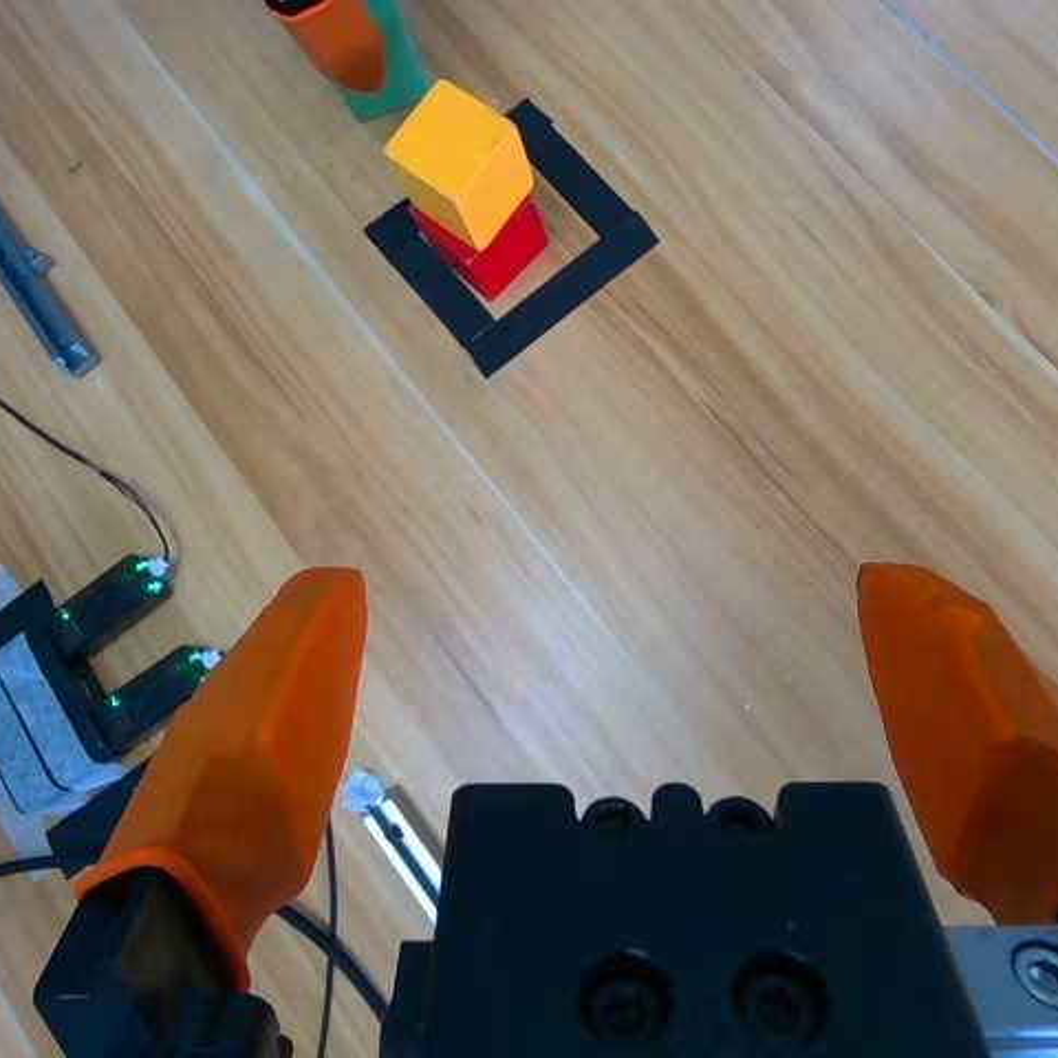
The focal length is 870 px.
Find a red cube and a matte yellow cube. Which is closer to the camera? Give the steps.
Red cube: pixel (494, 265), depth ≈ 38.2 cm
Matte yellow cube: pixel (459, 155), depth ≈ 32.8 cm
Depths: 32.8 < 38.2
Answer: matte yellow cube
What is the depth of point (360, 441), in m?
0.40
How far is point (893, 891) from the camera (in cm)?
7.3
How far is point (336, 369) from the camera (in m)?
0.41
